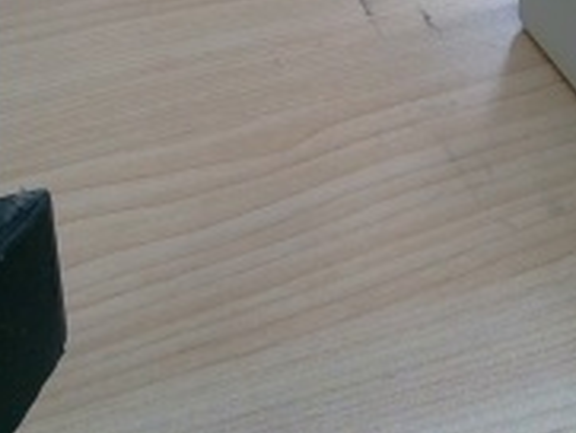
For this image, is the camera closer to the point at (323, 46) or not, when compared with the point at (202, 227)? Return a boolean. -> False
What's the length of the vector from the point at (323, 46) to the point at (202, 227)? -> ~9.5 centimeters
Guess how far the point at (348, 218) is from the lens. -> ~21.6 centimeters
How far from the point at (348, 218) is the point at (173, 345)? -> ~6.5 centimeters
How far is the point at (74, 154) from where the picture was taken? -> ~24.0 centimeters
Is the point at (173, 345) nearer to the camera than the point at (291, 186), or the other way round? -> The point at (173, 345)
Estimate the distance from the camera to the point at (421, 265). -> ~20.3 centimeters
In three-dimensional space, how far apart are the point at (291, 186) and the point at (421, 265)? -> ~5.0 centimeters
